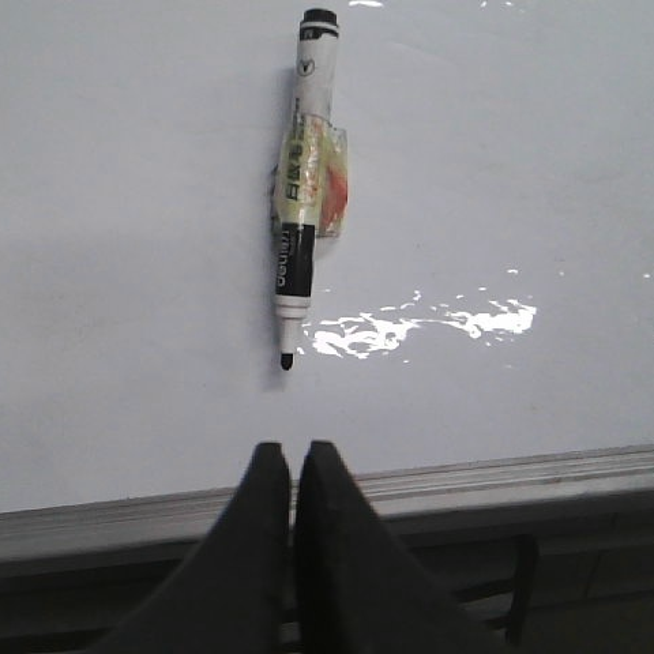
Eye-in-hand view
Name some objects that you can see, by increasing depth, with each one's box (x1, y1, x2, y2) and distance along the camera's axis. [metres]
1. black and white marker: [275, 8, 339, 371]; 0.254 m
2. small plastic candy wrapper: [272, 114, 347, 237]; 0.254 m

